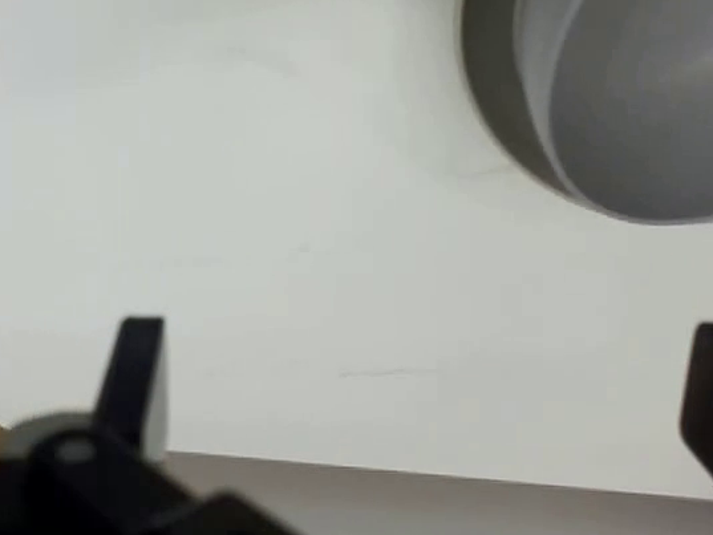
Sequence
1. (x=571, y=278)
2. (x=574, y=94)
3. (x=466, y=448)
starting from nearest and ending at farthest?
(x=574, y=94)
(x=571, y=278)
(x=466, y=448)

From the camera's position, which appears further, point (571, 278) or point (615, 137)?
point (571, 278)

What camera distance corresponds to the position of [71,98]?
50.1 cm

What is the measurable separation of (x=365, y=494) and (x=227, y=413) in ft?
0.47

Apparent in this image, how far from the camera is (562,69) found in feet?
1.26

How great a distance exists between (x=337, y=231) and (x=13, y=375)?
27.1cm

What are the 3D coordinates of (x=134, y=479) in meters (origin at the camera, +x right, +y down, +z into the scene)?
(-0.025, 0.024, 0.109)

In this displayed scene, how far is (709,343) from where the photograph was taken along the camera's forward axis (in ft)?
0.53

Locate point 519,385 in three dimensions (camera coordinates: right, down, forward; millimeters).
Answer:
(103, 76, 643)

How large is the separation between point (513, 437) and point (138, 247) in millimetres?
289

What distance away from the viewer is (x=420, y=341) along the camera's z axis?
0.62 m

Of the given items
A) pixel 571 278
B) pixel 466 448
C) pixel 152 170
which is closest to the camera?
pixel 152 170

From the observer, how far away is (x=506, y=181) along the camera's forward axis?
1.730 feet

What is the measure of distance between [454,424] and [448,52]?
289 millimetres

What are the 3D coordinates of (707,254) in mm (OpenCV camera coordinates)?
(190, -8, 559)

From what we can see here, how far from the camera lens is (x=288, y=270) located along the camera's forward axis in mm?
581

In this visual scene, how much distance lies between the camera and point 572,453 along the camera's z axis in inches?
27.19

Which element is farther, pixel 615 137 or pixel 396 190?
pixel 396 190

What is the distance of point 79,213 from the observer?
0.56 meters

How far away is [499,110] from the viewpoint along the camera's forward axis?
0.43m

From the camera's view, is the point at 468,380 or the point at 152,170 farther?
the point at 468,380

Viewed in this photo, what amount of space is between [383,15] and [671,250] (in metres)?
0.21
